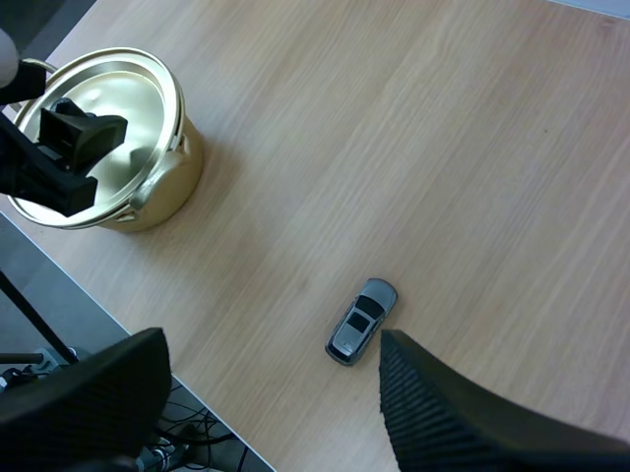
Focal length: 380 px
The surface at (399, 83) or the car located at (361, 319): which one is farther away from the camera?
The surface at (399, 83) is farther.
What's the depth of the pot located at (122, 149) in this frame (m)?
Approximately 0.305 meters.
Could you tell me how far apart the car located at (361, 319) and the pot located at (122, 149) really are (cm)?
I get 23.0 centimeters.
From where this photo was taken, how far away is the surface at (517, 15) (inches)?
About 13.3 inches from the camera.
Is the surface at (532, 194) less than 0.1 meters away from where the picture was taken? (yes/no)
No.
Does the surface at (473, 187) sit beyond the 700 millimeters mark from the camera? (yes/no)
No.
